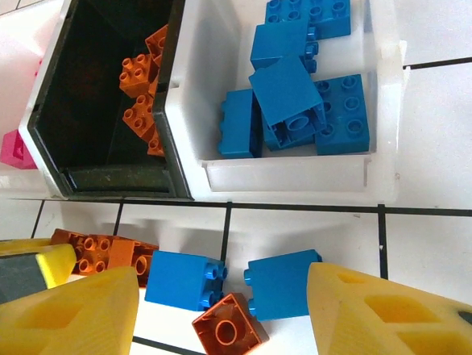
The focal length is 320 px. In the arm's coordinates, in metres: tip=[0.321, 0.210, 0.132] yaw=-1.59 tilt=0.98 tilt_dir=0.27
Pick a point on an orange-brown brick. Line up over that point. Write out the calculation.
Orange-brown brick: pixel (139, 70)
Where the gripper would land: (288, 297)
Gap right in the picture ≈ -0.110 m
Gap up in the picture ≈ 0.193 m
Picture right, in the arm's axes = (cos(yaw), sin(yaw)) = (cos(-1.59), sin(-1.59)) = (-0.019, -1.000)
Picture up, in the arm's axes = (-sin(yaw), cos(yaw)) = (1.000, -0.019)
Move = gap right * picture right + gap up * picture up = -0.110 * (-0.019, -1.000) + 0.193 * (1.000, -0.019) = (0.195, 0.106) m
Goal = tip + move = (0.321, 0.210) + (0.195, 0.106) = (0.516, 0.316) m
Distance to move = sqrt(0.195^2 + 0.106^2) = 0.222 m
Lined up already (within 0.02 m)? 0.222 >= 0.02, so no
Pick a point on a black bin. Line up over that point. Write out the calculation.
Black bin: pixel (95, 157)
Where the gripper would land: (288, 297)
Gap right in the picture ≈ -0.158 m
Gap up in the picture ≈ 0.121 m
Picture right, in the arm's axes = (cos(yaw), sin(yaw)) = (cos(-1.59), sin(-1.59)) = (-0.019, -1.000)
Picture up, in the arm's axes = (-sin(yaw), cos(yaw)) = (1.000, -0.019)
Move = gap right * picture right + gap up * picture up = -0.158 * (-0.019, -1.000) + 0.121 * (1.000, -0.019) = (0.124, 0.156) m
Goal = tip + move = (0.321, 0.210) + (0.124, 0.156) = (0.445, 0.366) m
Distance to move = sqrt(0.124^2 + 0.156^2) = 0.199 m
Lined up already (within 0.02 m)? 0.199 >= 0.02, so no
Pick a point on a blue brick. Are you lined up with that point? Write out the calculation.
Blue brick: pixel (186, 281)
Where the gripper would land: (288, 297)
Gap right in the picture ≈ -0.060 m
Gap up in the picture ≈ 0.011 m
Picture right, in the arm's axes = (cos(yaw), sin(yaw)) = (cos(-1.59), sin(-1.59)) = (-0.019, -1.000)
Picture up, in the arm's axes = (-sin(yaw), cos(yaw)) = (1.000, -0.019)
Move = gap right * picture right + gap up * picture up = -0.060 * (-0.019, -1.000) + 0.011 * (1.000, -0.019) = (0.012, 0.060) m
Goal = tip + move = (0.321, 0.210) + (0.012, 0.060) = (0.333, 0.270) m
Distance to move = sqrt(0.012^2 + 0.060^2) = 0.061 m
Lined up (within 0.02 m)? 0.061 >= 0.02, so no
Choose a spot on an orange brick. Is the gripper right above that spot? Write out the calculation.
Orange brick: pixel (155, 42)
Where the gripper would land: (288, 297)
Gap right in the picture ≈ -0.097 m
Gap up in the picture ≈ 0.225 m
Picture right, in the arm's axes = (cos(yaw), sin(yaw)) = (cos(-1.59), sin(-1.59)) = (-0.019, -1.000)
Picture up, in the arm's axes = (-sin(yaw), cos(yaw)) = (1.000, -0.019)
Move = gap right * picture right + gap up * picture up = -0.097 * (-0.019, -1.000) + 0.225 * (1.000, -0.019) = (0.227, 0.093) m
Goal = tip + move = (0.321, 0.210) + (0.227, 0.093) = (0.548, 0.303) m
Distance to move = sqrt(0.227^2 + 0.093^2) = 0.245 m
Lined up (within 0.02 m)? 0.245 >= 0.02, so no
